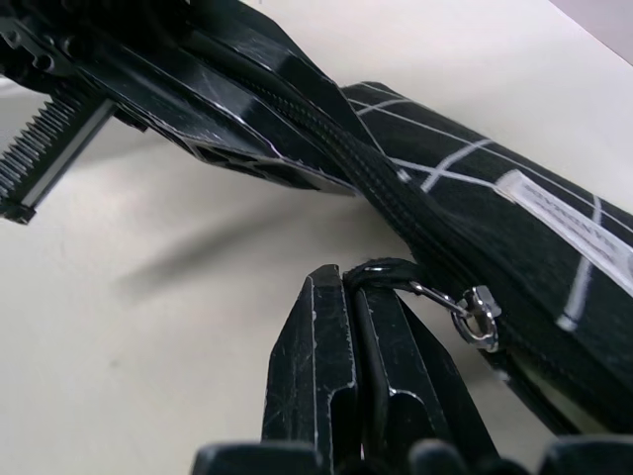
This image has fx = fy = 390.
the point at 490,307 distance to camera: 77 mm
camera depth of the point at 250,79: 89 mm
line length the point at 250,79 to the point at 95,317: 115 mm
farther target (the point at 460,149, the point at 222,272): the point at 222,272
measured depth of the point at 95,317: 151 mm
